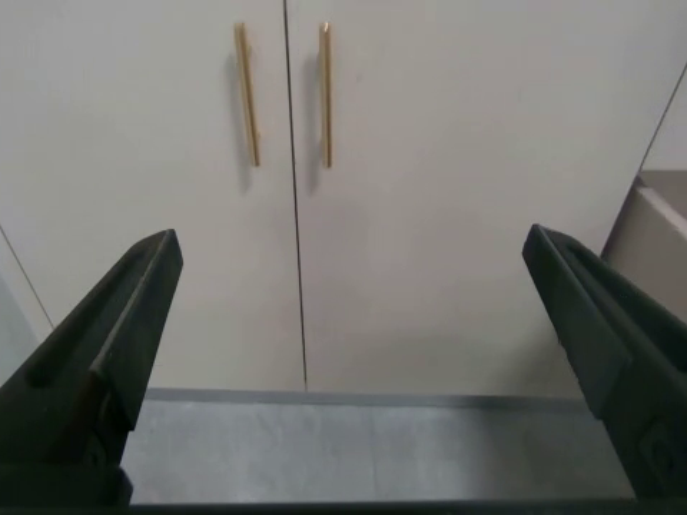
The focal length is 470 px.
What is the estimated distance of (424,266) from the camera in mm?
644

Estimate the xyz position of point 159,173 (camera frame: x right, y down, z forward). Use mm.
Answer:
(-221, -100, 551)

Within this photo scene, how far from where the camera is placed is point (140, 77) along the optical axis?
481mm

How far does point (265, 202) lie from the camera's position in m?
0.577

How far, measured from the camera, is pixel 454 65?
1.570 feet

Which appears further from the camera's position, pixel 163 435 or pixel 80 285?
pixel 163 435

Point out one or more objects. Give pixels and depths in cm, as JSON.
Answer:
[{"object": "cabinet doors", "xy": [294, 186], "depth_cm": 56.6}]

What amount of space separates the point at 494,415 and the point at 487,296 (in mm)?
350

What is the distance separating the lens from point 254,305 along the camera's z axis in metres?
0.686

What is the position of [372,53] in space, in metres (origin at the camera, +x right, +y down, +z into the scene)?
(0.028, -0.203, 0.471)

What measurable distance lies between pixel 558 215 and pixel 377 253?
0.231 m

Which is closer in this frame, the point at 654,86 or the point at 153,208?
the point at 654,86

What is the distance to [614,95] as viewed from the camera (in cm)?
50.1

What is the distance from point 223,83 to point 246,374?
0.487m

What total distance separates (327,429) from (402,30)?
689 mm

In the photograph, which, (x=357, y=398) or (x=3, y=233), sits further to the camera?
(x=357, y=398)

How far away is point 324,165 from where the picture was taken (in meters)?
0.518

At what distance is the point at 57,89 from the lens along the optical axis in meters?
0.488
